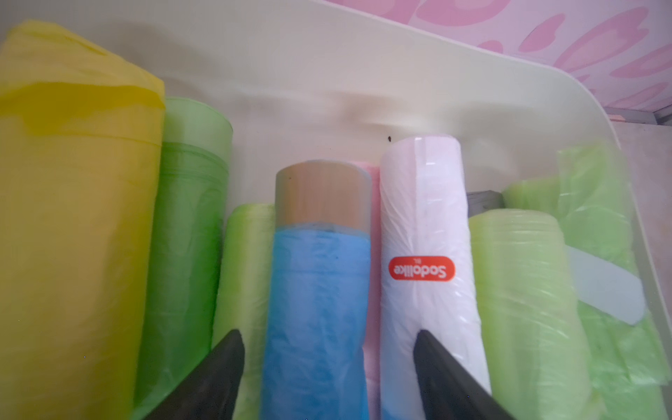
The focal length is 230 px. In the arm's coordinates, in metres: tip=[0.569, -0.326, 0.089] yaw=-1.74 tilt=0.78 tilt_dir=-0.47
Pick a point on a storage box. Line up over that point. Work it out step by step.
Storage box: pixel (327, 72)
Spot straight below the gripper: (328, 342)
Gap right in the picture: about 0.008 m
Gap up in the picture: about 0.150 m
Picture right, in the arm's axes = (cos(yaw), sin(yaw)) = (cos(-1.74), sin(-1.74)) = (-0.168, -0.986)
Picture up, in the arm's axes = (-sin(yaw), cos(yaw)) = (0.986, -0.168)
Move = gap right * picture right + gap up * picture up = 0.008 * (-0.168, -0.986) + 0.150 * (0.986, -0.168) = (0.147, -0.033) m
New position = tip + move = (0.569, -0.326) + (0.147, -0.033) = (0.716, -0.359) m
Distance to move = sqrt(0.147^2 + (-0.033)^2) = 0.151 m
Lined up to begin with (within 0.02 m)? 0.151 >= 0.02, so no
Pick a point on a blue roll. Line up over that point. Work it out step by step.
Blue roll: pixel (316, 284)
Spot straight below the gripper: (328, 342)
Gap right in the picture: about -0.008 m
Gap up in the picture: about 0.021 m
Picture right, in the arm's axes = (cos(yaw), sin(yaw)) = (cos(-1.74), sin(-1.74)) = (-0.168, -0.986)
Picture up, in the arm's axes = (-sin(yaw), cos(yaw)) = (0.986, -0.168)
Move = gap right * picture right + gap up * picture up = -0.008 * (-0.168, -0.986) + 0.021 * (0.986, -0.168) = (0.022, 0.004) m
New position = tip + move = (0.569, -0.326) + (0.022, 0.004) = (0.591, -0.322) m
Distance to move = sqrt(0.022^2 + 0.004^2) = 0.022 m
Lined up to begin with (within 0.02 m)? 0.022 >= 0.02, so no
